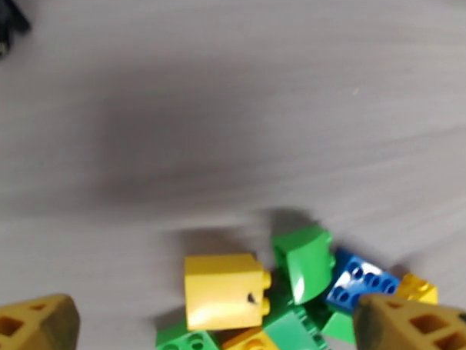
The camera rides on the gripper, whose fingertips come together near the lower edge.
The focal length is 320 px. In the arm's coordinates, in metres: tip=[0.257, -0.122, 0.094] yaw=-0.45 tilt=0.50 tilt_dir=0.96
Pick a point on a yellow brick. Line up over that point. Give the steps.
Yellow brick: pixel (223, 291)
Where the gripper would land: (200, 258)
Offset right in the picture ~ 0.010 m
Offset up in the picture ~ -0.014 m
Picture right, in the arm's axes = (cos(yaw), sin(yaw)) = (cos(-0.45), sin(-0.45)) = (0.900, -0.435)
Picture up, in the arm's axes = (-sin(yaw), cos(yaw)) = (0.435, 0.900)
Move = offset right * picture right + offset up * picture up = 0.010 * (0.900, -0.435) + (-0.014) * (0.435, 0.900) = (0.003, -0.017) m
Target = tip + move = (0.257, -0.122) + (0.003, -0.017) = (0.260, -0.139) m
Length of the move = sqrt(0.003**2 + (-0.017)**2) = 0.017 m
Lined up before moving (within 0.02 m)? 0.017 < 0.02, so yes
